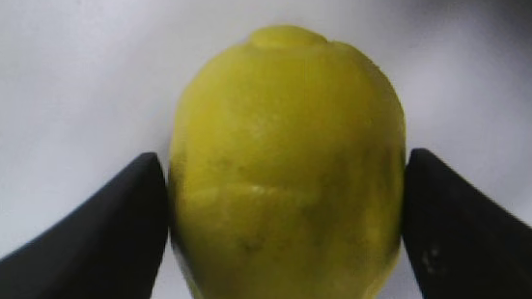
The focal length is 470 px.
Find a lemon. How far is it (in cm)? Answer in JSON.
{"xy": [287, 144], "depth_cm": 9.6}
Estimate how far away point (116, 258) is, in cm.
9.1
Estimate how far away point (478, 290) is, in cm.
7.8
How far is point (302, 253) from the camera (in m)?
0.10
